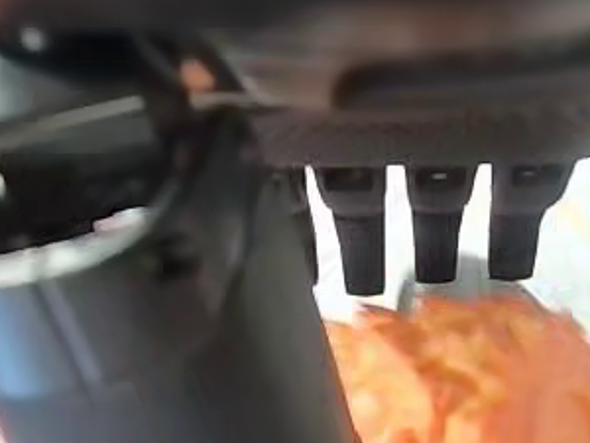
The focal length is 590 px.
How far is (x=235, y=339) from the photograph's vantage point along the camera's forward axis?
5.2 cm

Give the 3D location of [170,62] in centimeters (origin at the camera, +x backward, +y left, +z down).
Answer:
(-5.3, 1.0, -1.3)

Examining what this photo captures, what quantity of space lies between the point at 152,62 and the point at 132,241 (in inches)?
0.62

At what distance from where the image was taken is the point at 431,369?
115 mm

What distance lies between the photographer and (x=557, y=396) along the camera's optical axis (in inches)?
4.40

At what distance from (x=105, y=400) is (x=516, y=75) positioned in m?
0.043

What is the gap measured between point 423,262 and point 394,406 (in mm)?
40

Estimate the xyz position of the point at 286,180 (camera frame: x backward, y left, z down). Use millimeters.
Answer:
(-89, 1, -6)

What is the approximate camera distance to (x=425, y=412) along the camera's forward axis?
0.362 ft

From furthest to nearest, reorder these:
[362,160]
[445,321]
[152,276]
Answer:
[445,321] → [362,160] → [152,276]

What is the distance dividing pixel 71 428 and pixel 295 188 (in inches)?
2.44

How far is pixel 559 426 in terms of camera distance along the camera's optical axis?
0.110 m

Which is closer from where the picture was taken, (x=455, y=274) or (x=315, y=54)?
(x=315, y=54)

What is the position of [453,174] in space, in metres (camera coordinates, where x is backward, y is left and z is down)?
(-0.110, -0.029, -0.009)

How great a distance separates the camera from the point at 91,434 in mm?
51

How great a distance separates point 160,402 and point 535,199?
0.085 metres

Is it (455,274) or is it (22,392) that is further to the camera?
(455,274)

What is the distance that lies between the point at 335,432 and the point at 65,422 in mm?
27

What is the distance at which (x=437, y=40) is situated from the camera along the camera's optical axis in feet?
0.157

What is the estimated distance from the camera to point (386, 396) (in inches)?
4.54

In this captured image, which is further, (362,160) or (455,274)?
(455,274)

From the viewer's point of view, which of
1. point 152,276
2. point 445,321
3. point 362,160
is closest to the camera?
point 152,276

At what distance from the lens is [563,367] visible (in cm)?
11.5
